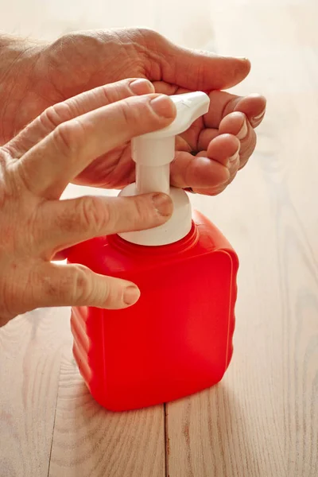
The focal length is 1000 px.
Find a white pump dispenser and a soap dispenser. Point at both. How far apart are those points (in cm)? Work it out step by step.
White pump dispenser: at (159, 171), depth: about 49.7 cm
Soap dispenser: at (168, 292), depth: about 52.2 cm
Difference across the image: about 6.2 cm
Depth difference = 52.2 - 49.7 = 2.5 cm
Straight-line distance = sqrt(difference across the image^2 + depth difference^2) = sqrt(6.2^2 + 2.5^2) = 6.7 cm
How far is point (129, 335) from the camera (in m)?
0.530
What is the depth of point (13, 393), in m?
0.565
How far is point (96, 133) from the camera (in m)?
0.453
